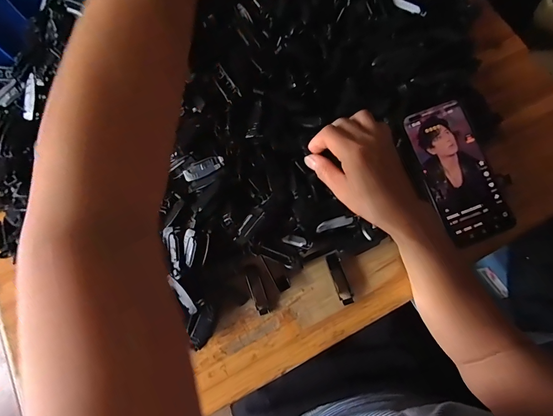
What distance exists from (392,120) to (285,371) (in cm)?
30.5

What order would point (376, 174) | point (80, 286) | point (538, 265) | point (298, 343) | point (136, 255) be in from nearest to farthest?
point (80, 286), point (136, 255), point (376, 174), point (298, 343), point (538, 265)

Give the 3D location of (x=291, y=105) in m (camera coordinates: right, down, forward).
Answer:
(0.018, -0.119, 0.372)

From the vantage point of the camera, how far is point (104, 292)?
0.153 m

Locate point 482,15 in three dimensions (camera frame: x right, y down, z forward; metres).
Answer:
(0.281, -0.262, 0.439)

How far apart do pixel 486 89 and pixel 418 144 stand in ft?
0.443

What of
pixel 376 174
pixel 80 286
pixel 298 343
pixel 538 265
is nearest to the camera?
pixel 80 286

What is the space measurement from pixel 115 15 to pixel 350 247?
0.291 metres

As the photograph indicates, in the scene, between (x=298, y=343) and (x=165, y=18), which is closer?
(x=165, y=18)

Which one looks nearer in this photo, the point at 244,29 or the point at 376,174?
the point at 376,174

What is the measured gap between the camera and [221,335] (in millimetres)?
351

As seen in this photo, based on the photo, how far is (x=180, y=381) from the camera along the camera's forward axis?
0.548 feet

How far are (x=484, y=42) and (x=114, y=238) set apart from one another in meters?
0.510

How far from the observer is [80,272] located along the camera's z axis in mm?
149

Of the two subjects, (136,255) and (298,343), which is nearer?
(136,255)

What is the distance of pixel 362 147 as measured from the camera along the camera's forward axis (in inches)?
11.40

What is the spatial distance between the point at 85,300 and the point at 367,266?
292 mm

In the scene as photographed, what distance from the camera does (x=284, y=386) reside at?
0.471 metres

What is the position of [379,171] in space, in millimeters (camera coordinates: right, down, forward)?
(94, -33, 292)

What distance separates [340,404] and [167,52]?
446 mm

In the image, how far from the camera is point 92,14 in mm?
162

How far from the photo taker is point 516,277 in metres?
0.539

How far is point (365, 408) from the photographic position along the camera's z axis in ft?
1.292
